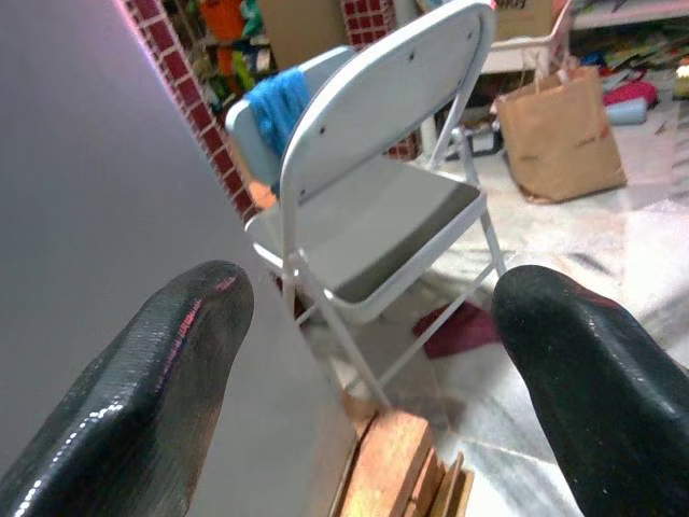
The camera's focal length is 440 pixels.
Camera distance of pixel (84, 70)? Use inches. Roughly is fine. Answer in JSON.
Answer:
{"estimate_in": 11}
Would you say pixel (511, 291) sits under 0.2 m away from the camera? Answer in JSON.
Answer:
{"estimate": true}
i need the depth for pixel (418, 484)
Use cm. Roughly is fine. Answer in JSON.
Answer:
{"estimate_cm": 69}
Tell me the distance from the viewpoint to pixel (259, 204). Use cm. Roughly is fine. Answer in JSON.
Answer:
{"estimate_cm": 97}
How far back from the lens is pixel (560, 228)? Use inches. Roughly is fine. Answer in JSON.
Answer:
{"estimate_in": 46}
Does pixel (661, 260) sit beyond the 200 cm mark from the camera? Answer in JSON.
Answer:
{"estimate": false}
